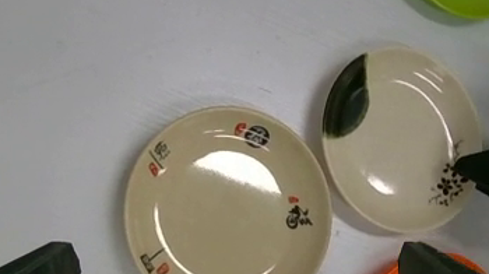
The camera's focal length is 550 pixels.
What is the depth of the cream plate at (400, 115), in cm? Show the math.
Actual size ≈ 14.9 cm
Edge pixels: (384, 51), (420, 231)
Size in the image = sqrt((420 - 384)^2 + (231 - 51)^2) = 184 px
Depth = focal length * actual size / size in the image = 550 * 14.9 / 184 = 44.5 cm
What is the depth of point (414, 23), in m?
0.468
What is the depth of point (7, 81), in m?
0.352
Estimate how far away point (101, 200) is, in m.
0.365
